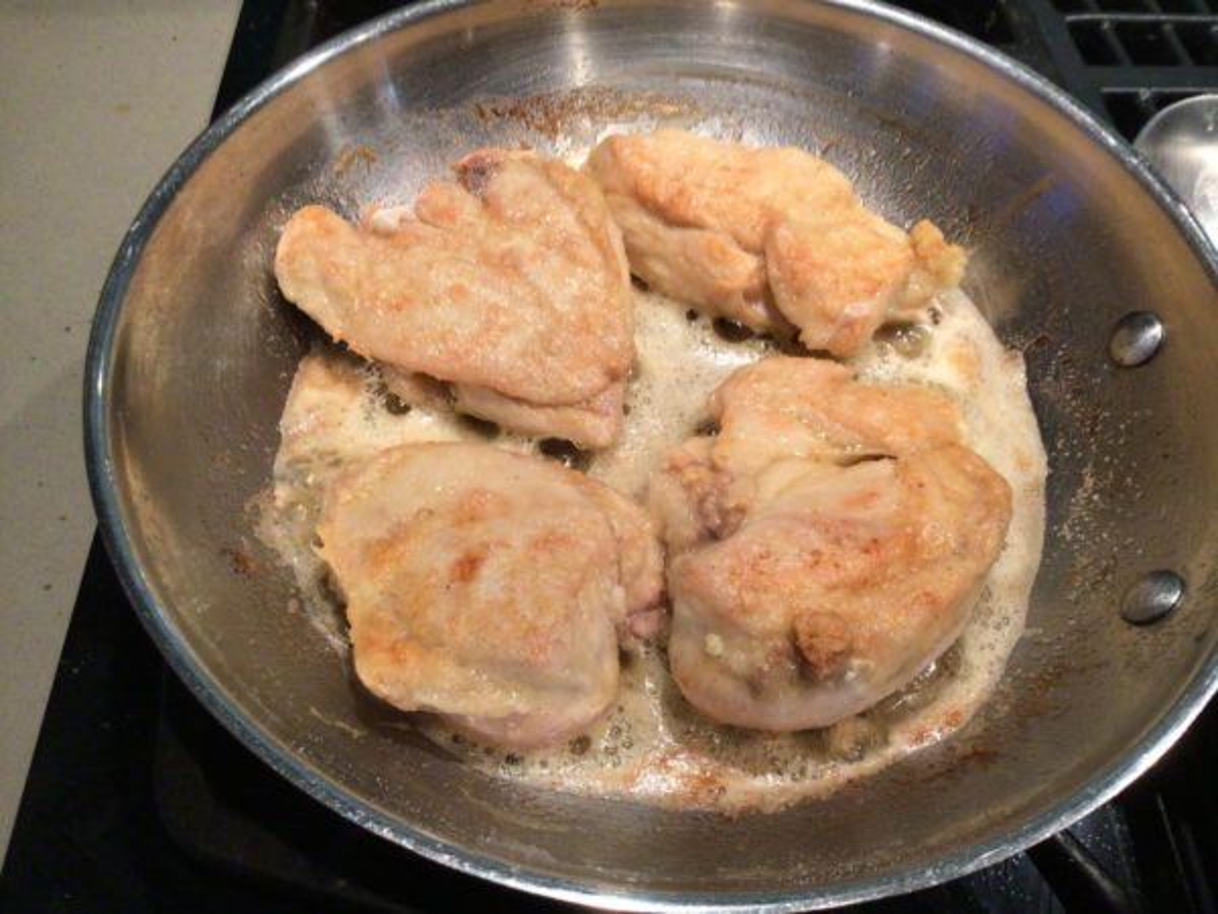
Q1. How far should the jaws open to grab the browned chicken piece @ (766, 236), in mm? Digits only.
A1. 48

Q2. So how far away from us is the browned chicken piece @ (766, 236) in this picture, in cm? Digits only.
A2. 42.3

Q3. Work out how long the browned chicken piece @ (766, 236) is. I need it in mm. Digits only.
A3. 105

